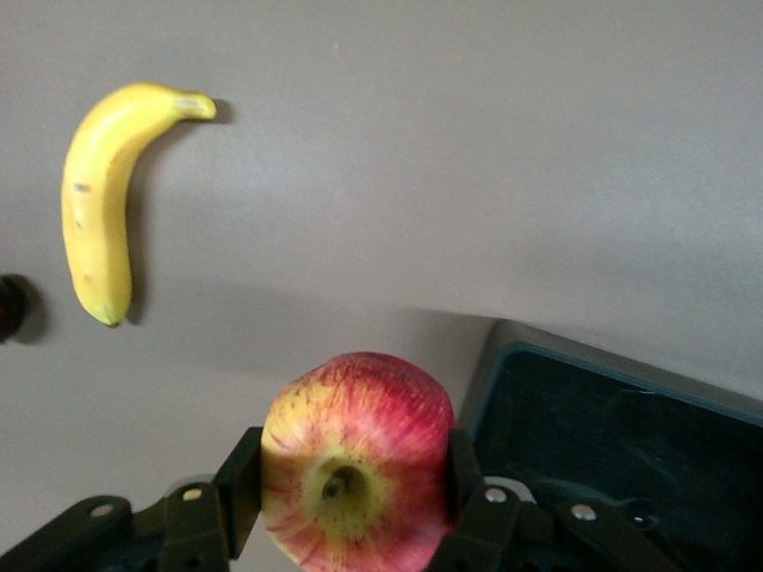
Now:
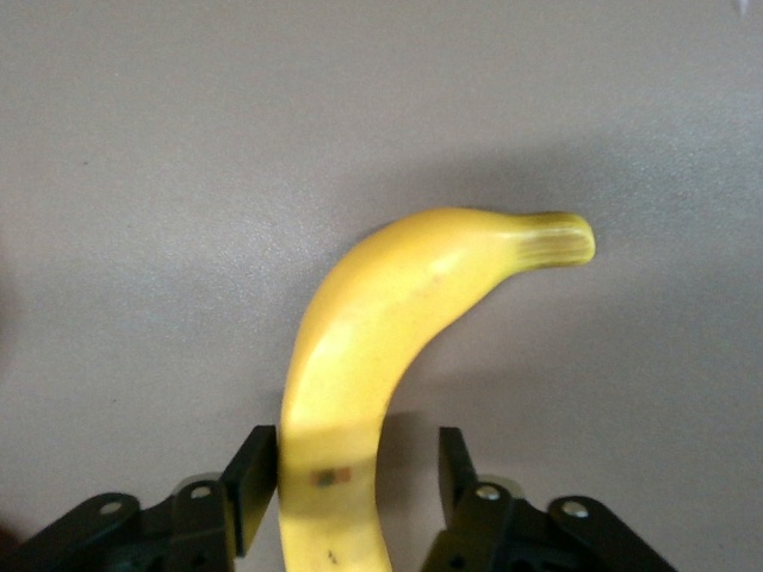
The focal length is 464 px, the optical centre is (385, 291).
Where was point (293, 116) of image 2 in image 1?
[138, 36]
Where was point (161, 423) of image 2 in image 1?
[45, 168]
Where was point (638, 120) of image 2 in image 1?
[283, 86]
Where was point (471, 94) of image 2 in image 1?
[217, 51]
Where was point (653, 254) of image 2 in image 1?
[277, 151]
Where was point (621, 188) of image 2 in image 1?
[270, 116]
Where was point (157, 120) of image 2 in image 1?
[76, 16]
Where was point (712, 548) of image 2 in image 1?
[274, 300]
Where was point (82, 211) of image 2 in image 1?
[30, 49]
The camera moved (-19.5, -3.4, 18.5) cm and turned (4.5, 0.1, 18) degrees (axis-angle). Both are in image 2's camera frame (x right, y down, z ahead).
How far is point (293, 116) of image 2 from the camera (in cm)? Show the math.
Match in image 1: (138, 36)
Lens distortion: small
Corrected for the turn = (138, 36) rotated by (-4.5, -0.1, -18) degrees = (86, 165)
Parallax in x = 86 - 293 = -207 px
Pixels from centre = 86 - 385 = -299 px
Depth = (focal length * move right - pixels from centre * move ahead) / parallax = (464 * (-19.5) - (-299) * 18.5) / (-207) = (-9048 - (-5531.5)) / (-207) = -3516.5 / (-207) = 17.0 cm
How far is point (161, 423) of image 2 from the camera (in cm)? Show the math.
Match in image 1: (45, 168)
Lens distortion: small
Corrected for the turn = (45, 168) rotated by (-4.5, -0.1, -18) degrees = (31, 315)
Parallax in x = 31 - 161 = -130 px
Pixels from centre = 31 - 385 = -354 px
Depth = (focal length * move right - pixels from centre * move ahead) / parallax = (464 * (-19.5) - (-354) * 18.5) / (-130) = (-9048 - (-6549)) / (-130) = -2499 / (-130) = 19.2 cm
